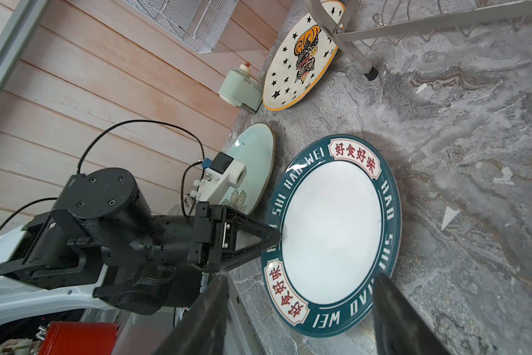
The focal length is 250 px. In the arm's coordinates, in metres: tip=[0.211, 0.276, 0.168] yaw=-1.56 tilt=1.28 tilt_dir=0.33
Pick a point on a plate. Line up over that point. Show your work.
Plate: at (334, 205)
Going straight down, the gripper lands at: (452, 317)
Offset right in the picture ~ -0.090 m
Offset up in the picture ~ 0.111 m
Picture right, in the arm's axes = (cos(yaw), sin(yaw)) = (cos(-1.56), sin(-1.56)) = (0.011, -1.000)
Picture up, in the arm's axes = (-sin(yaw), cos(yaw)) = (1.000, 0.011)
Move = offset right * picture right + offset up * picture up = -0.090 * (0.011, -1.000) + 0.111 * (1.000, 0.011) = (0.110, 0.091) m
Target = tip + move = (0.211, 0.276) + (0.110, 0.091) = (0.321, 0.367) m
Length of the move = sqrt(0.110**2 + 0.091**2) = 0.143 m
Lined up already (within 0.02 m)? 0.143 >= 0.02, so no
